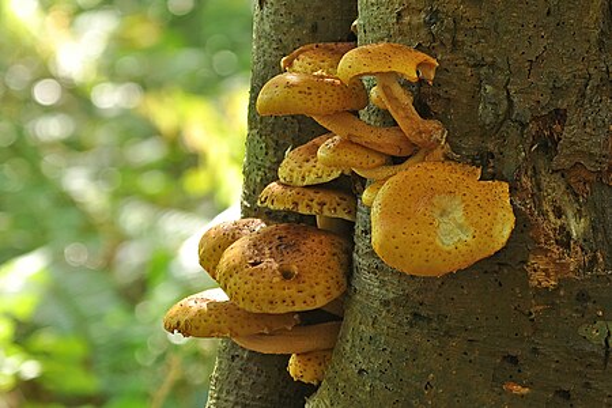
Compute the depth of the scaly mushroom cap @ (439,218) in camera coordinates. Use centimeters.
71.4 cm

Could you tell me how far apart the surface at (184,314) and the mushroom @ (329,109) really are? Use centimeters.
18.0 cm

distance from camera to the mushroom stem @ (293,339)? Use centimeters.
82.5 cm

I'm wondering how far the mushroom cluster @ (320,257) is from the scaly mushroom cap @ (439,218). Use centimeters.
11.0 cm

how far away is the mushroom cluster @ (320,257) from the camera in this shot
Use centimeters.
79.5 cm

